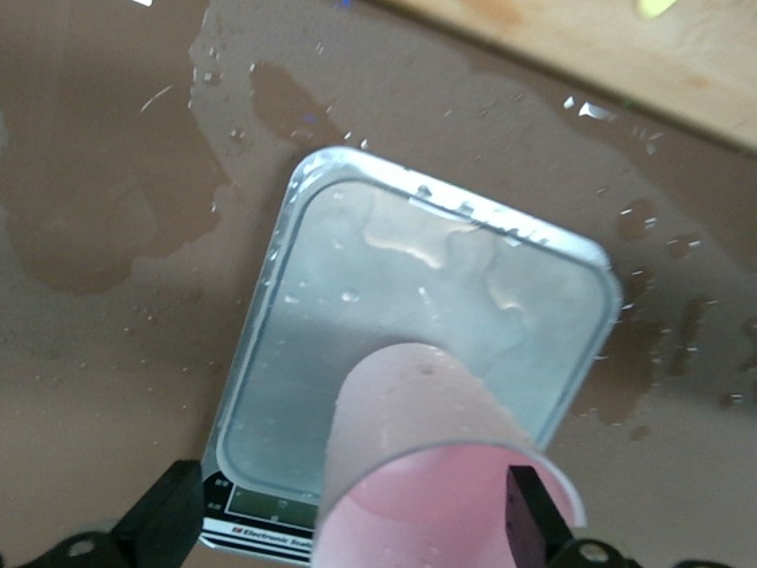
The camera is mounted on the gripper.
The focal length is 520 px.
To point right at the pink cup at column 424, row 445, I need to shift 0.8 inches to the right and 1.0 inches up.
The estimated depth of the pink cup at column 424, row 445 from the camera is 5.5 inches.
